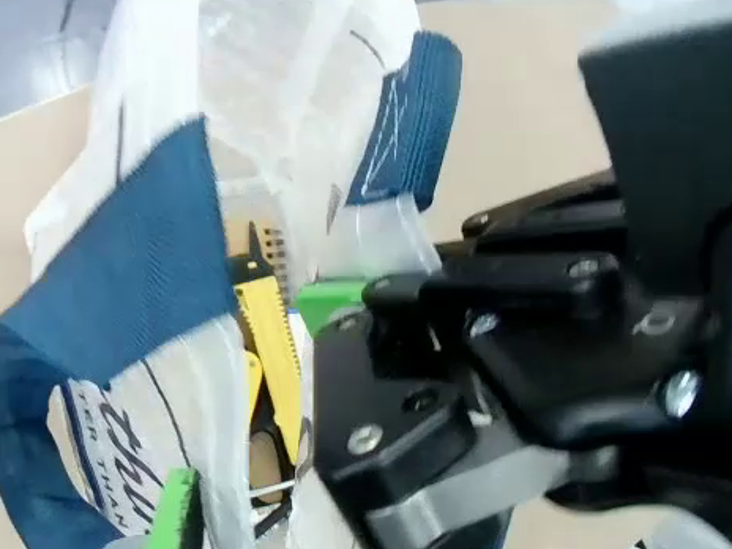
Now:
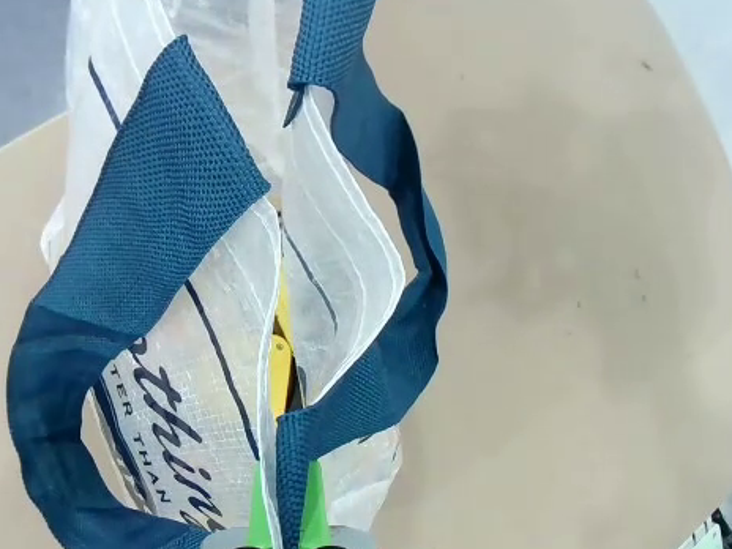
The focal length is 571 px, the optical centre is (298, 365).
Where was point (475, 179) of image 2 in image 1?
[455, 208]
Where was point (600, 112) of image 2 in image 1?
[580, 156]
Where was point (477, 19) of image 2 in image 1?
[477, 51]
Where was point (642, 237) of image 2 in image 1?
hidden
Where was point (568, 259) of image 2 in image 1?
hidden
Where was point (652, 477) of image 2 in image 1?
hidden
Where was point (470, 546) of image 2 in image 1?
out of view
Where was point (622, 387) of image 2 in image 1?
hidden
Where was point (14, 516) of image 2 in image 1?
out of view
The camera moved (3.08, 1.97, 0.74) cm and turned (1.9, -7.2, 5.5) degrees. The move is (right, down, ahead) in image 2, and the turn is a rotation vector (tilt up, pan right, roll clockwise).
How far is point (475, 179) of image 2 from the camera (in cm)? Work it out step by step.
In image 1: (455, 208)
Lens distortion: too large to triangulate
Estimated depth ≈ 41.6 cm
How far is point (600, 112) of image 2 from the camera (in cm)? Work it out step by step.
In image 1: (580, 156)
Lens distortion: too large to triangulate
Estimated depth ≈ 43.6 cm
